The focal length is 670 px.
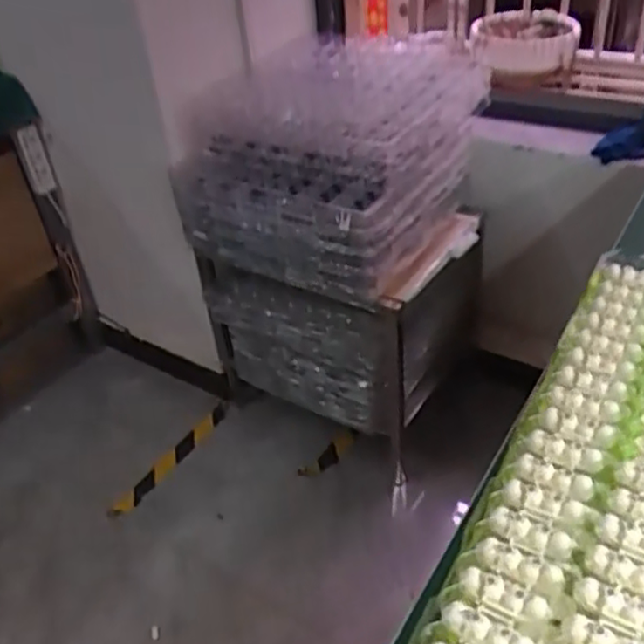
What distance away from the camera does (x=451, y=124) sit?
130.6 cm

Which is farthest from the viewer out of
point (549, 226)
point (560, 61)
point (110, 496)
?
point (560, 61)

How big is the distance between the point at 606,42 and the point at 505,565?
6.970 feet

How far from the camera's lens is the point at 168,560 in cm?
148.0

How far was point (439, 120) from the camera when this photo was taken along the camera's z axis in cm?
125.9

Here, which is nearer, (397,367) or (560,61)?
(397,367)

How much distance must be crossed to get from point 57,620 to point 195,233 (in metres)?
0.839

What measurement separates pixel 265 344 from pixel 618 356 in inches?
35.68

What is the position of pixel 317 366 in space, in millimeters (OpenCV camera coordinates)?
(-10, 91, 1389)

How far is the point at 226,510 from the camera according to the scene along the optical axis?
61.64 inches

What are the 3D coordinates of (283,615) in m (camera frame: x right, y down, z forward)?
(-0.080, 0.602, 1.373)

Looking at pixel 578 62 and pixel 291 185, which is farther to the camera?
pixel 578 62

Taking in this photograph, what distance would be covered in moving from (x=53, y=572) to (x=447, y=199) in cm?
115.5

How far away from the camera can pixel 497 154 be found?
1.432 metres

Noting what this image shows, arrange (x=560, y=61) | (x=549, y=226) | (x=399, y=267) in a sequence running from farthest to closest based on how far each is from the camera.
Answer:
(x=560, y=61)
(x=549, y=226)
(x=399, y=267)

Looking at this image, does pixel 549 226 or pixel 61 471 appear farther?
pixel 61 471

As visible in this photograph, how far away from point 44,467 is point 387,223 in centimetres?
101.0

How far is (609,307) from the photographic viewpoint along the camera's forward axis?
0.724m

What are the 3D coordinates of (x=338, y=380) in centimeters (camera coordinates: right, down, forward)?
(3.4, 12.3, 140.0)

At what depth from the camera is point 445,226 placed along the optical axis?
1378 mm

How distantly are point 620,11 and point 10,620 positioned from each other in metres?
2.344

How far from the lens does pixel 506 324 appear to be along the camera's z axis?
5.198 ft

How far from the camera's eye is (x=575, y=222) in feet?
4.671
